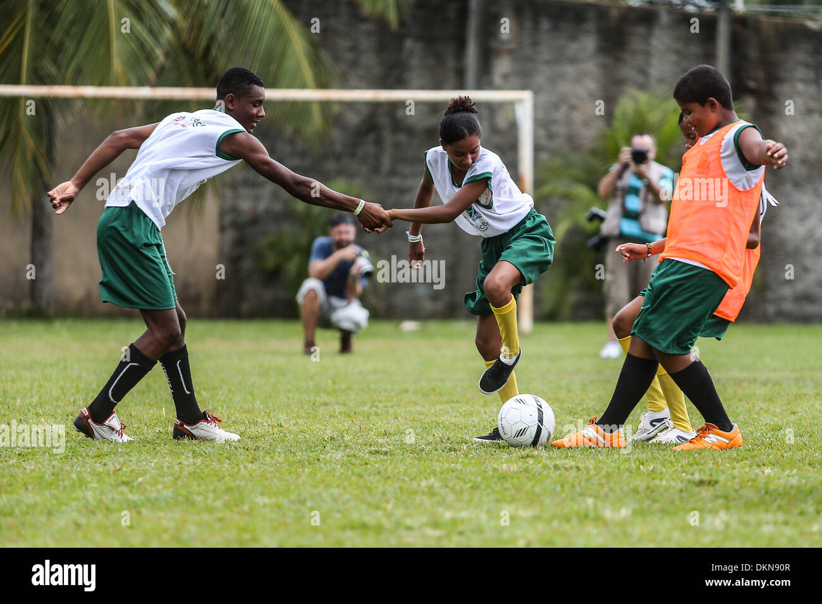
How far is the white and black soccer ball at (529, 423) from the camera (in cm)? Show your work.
Opposite edges: (497, 420), (555, 420)
Real size ≈ 26.0 cm
Size in the image = 555 - 497 = 58 px
Focal length ≈ 1770 px
Depth = focal length * real size / size in the image = 1770 * 26.0 / 58 = 793.4 cm
